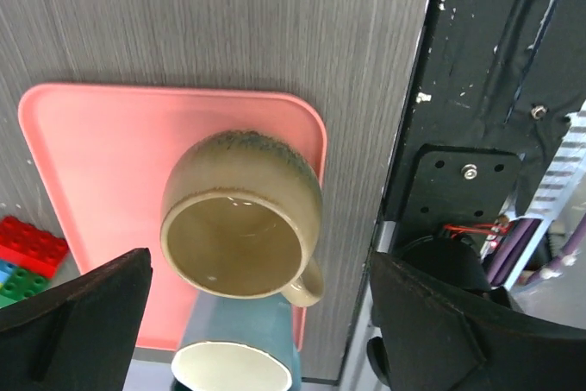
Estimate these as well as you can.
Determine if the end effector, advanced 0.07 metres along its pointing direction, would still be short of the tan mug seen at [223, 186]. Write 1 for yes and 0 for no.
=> 0
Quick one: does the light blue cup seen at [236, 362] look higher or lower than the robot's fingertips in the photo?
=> lower
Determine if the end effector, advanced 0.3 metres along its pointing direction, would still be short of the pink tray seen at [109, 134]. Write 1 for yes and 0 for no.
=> 0
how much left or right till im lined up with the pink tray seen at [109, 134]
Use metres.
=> left: 0.115
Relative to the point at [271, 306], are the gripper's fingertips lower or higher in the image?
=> higher
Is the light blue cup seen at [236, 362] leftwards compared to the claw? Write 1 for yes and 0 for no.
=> 1
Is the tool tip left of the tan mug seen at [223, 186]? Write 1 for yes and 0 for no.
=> 0
